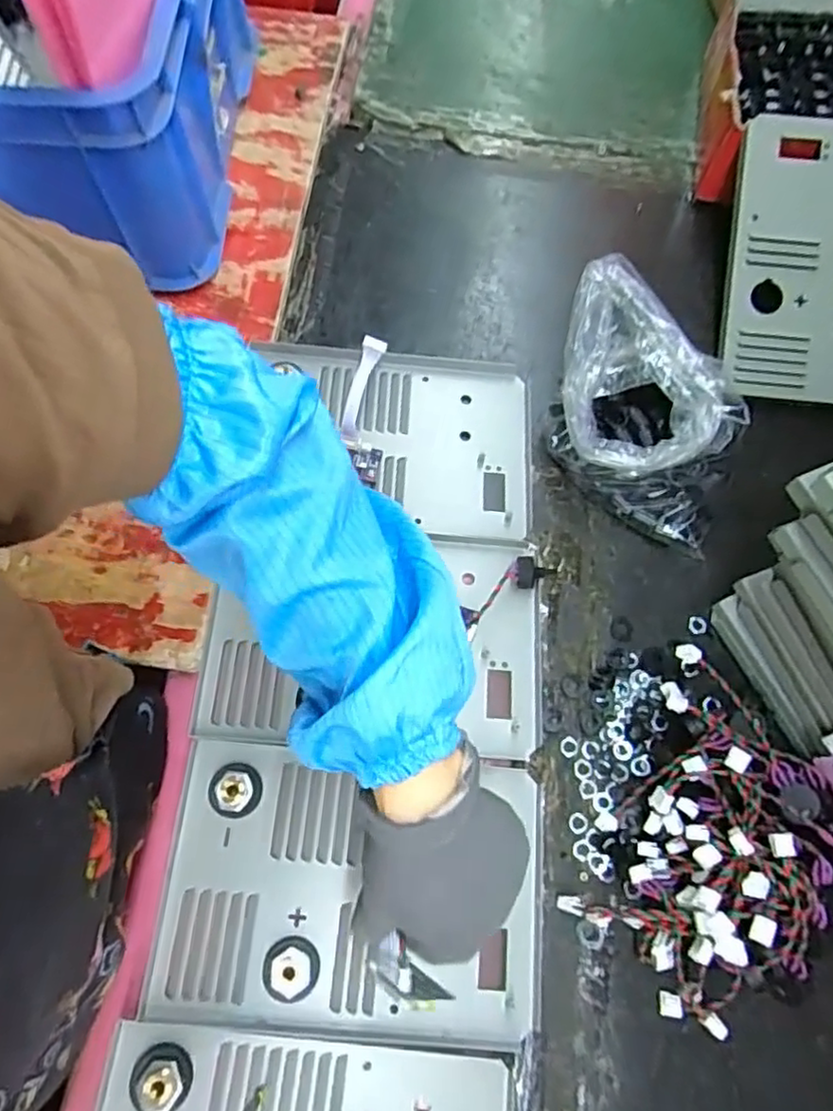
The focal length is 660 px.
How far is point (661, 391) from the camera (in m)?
0.539
